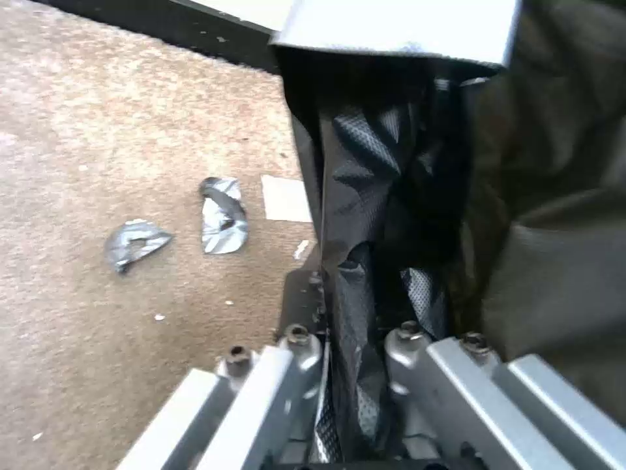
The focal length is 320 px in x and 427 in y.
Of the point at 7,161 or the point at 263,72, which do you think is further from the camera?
the point at 263,72

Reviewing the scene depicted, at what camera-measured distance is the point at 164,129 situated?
390 millimetres

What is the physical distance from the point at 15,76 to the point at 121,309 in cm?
23.3

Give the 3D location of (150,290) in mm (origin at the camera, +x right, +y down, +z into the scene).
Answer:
(-164, 39, 317)

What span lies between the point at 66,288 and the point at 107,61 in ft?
0.743

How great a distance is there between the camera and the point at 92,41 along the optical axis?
1.286 feet

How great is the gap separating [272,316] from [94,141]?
24.7cm

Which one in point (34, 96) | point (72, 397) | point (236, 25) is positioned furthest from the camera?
point (236, 25)

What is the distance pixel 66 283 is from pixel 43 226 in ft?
0.166

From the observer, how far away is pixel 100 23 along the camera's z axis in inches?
15.94

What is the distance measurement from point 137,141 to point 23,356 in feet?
0.646

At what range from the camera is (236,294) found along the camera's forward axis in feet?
1.152

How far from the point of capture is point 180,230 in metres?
0.353

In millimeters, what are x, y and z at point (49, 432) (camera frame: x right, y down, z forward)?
(-210, 115, 250)

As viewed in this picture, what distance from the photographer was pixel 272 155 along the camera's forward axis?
1.457 feet

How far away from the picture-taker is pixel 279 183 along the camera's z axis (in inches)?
16.93

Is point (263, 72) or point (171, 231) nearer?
point (171, 231)

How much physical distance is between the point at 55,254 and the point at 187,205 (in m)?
0.127

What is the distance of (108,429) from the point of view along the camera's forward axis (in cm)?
26.5

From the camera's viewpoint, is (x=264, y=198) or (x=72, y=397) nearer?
(x=72, y=397)

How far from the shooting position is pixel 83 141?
0.345m

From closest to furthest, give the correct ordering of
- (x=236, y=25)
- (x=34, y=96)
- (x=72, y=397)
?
1. (x=72, y=397)
2. (x=34, y=96)
3. (x=236, y=25)

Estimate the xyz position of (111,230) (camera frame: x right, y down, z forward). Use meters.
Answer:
(-0.208, -0.007, 0.323)
